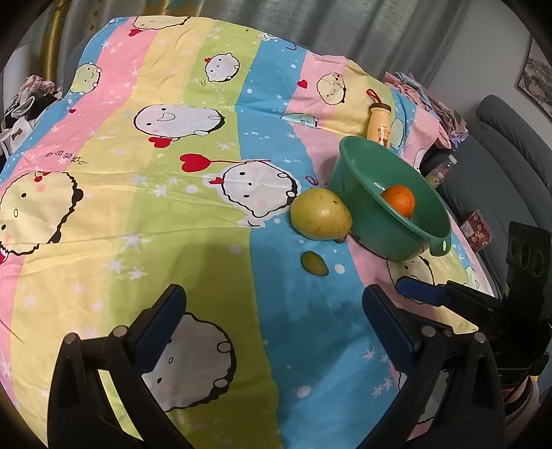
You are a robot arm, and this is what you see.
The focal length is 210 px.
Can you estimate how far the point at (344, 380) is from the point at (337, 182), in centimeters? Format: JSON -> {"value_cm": 21.9}
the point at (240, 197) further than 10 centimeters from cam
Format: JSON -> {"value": true}
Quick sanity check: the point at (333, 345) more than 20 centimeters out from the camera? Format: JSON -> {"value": false}
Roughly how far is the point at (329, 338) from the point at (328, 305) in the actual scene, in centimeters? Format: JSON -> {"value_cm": 3.3}
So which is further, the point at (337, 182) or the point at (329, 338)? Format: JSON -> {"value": "point at (337, 182)"}
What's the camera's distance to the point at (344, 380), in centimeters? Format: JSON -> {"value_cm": 13.2}
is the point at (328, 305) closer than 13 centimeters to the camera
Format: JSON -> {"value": false}
